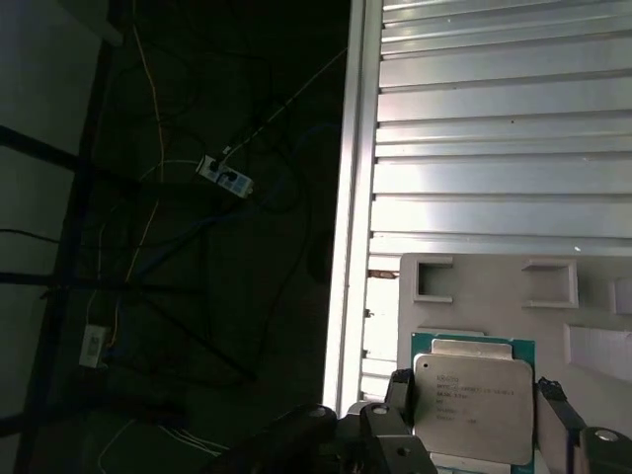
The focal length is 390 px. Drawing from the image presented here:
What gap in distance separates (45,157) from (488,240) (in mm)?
1180

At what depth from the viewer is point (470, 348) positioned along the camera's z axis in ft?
0.523

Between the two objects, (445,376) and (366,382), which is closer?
(445,376)

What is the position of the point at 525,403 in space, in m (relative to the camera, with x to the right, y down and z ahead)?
(0.079, 0.060, 0.145)

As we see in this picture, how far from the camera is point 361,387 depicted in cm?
38.1

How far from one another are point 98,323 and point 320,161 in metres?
1.020

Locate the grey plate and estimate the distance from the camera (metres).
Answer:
(494,297), 0.354 metres

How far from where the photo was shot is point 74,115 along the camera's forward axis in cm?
157.3

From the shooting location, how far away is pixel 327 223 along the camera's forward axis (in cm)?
127.0

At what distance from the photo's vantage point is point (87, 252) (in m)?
1.540

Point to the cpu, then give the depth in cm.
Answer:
[473,407], 14.9 cm

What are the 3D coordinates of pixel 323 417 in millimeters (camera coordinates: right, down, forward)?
(3, 51, 115)

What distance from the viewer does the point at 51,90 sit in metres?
1.482

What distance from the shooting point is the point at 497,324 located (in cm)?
34.9

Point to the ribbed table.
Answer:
(494, 148)

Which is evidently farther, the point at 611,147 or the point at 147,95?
the point at 147,95

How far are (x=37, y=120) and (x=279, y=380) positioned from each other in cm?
129.0

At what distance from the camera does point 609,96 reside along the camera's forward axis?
0.360 metres

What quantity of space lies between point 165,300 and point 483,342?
1.379 m

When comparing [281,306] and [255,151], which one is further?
[255,151]
